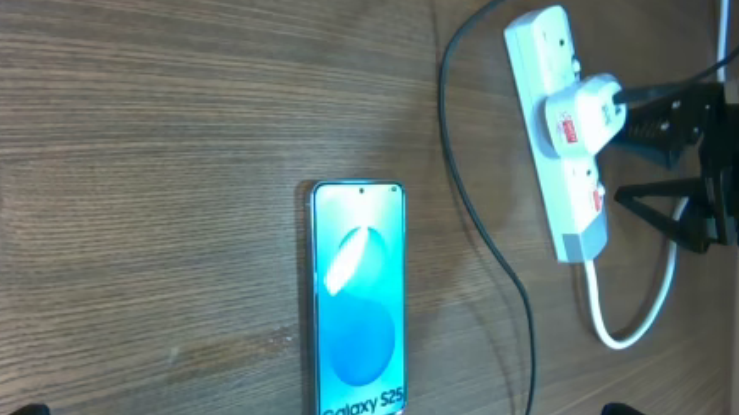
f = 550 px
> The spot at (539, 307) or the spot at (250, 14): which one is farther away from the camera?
It's the spot at (539, 307).
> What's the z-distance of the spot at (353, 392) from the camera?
It's about 31.7 cm away.
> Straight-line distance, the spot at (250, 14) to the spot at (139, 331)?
About 16.6 cm, straight-line.
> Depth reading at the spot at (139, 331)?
It's about 24.1 cm away.
